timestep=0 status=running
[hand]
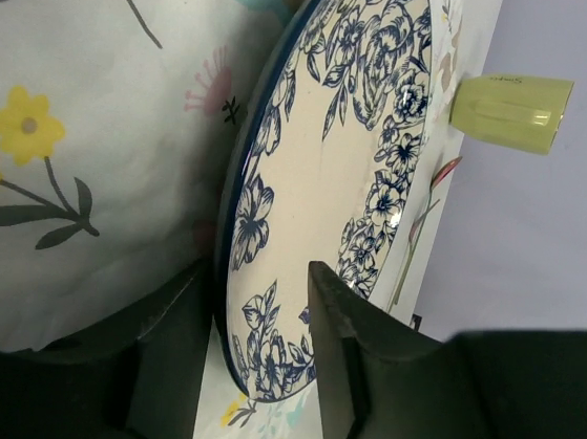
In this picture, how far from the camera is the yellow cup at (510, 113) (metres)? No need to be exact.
0.45
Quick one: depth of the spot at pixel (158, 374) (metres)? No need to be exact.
0.08
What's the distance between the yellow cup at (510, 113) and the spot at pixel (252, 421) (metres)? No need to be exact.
0.41
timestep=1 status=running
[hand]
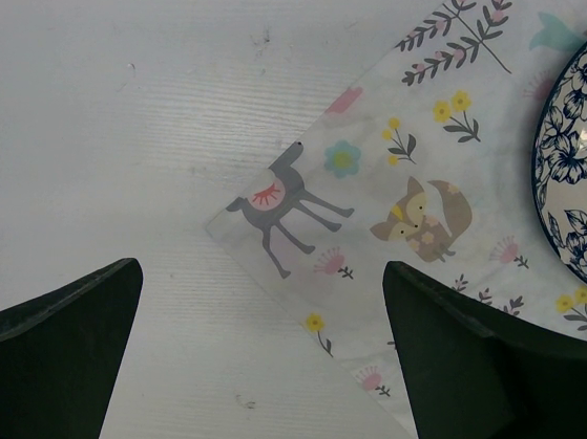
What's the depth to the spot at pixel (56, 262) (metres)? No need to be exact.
0.30
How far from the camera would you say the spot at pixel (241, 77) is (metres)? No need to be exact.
0.28
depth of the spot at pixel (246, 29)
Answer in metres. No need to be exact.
0.28
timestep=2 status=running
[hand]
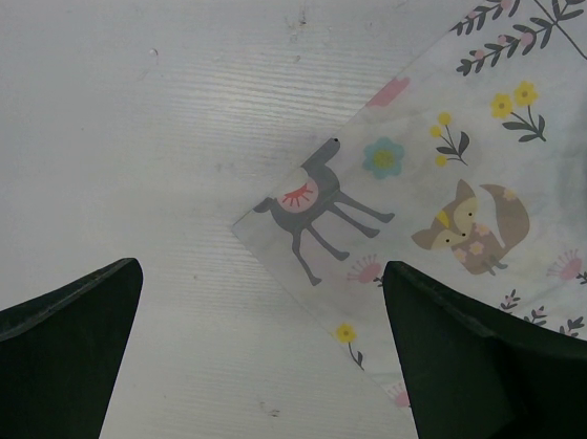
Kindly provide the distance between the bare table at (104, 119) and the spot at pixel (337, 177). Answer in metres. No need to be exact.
0.16
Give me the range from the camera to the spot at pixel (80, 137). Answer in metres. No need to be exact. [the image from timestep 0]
0.09
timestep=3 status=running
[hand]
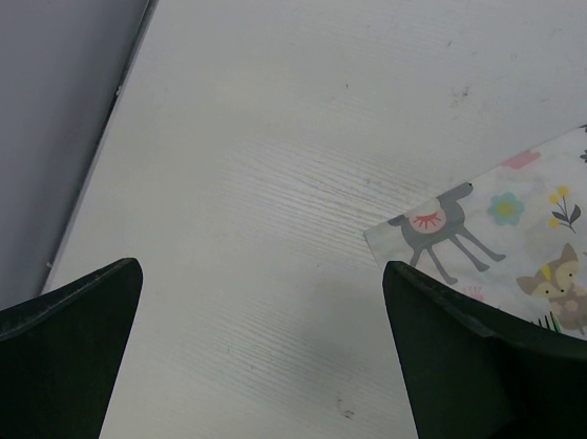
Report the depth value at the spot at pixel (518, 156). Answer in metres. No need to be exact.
0.32
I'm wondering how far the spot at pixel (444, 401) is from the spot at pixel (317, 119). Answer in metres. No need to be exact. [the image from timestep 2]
0.20
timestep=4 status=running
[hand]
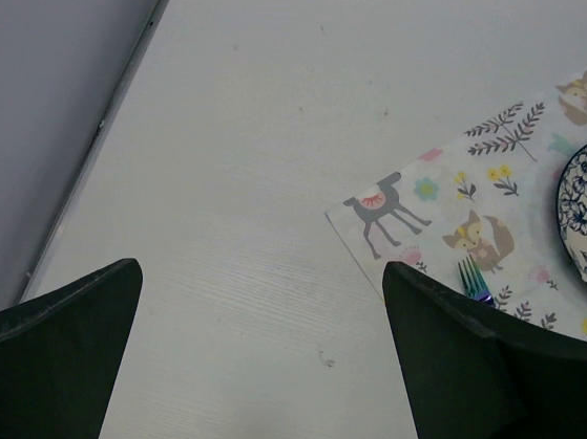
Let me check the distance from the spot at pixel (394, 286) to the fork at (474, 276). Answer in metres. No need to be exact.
0.31
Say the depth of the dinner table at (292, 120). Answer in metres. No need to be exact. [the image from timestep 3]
0.35
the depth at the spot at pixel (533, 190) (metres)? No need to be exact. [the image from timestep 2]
0.26
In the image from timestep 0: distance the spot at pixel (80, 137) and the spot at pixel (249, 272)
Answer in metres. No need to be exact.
0.09
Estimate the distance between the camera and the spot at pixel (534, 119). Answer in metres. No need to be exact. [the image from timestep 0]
0.44
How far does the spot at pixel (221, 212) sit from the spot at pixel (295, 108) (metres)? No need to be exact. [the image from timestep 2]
0.08
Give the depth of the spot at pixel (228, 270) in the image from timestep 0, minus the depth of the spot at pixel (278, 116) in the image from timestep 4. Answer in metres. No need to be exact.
-0.33
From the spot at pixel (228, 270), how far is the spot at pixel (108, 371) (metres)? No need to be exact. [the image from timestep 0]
0.07
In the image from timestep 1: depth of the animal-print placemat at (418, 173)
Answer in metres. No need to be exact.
0.30
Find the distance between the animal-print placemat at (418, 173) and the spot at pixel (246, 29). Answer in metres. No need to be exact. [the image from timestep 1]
0.16
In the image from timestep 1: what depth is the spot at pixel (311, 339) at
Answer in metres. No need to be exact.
0.31
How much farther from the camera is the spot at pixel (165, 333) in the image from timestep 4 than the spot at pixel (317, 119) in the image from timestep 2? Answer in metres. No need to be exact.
0.11
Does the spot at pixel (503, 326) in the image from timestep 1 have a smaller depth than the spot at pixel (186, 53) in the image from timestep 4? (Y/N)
Y
